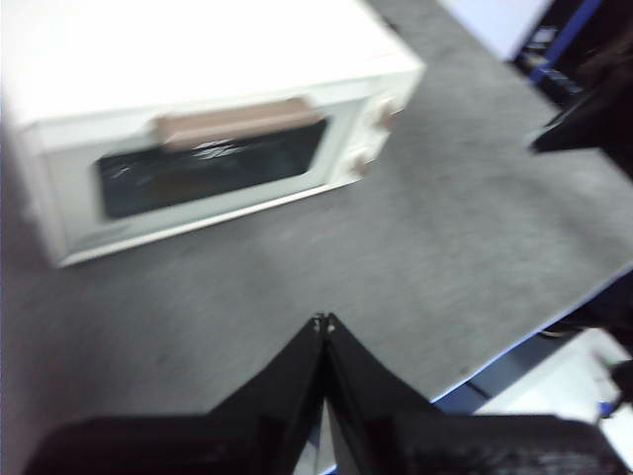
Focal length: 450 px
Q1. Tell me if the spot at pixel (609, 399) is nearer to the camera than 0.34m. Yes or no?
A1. No.

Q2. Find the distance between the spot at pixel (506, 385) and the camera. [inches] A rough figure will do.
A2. 20in.

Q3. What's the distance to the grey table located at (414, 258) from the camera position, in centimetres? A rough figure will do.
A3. 57cm.

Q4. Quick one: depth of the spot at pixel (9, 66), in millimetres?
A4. 280mm.

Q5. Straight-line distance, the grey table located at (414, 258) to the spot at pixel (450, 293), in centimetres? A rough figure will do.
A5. 6cm.

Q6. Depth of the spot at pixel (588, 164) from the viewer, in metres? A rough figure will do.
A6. 0.84m.

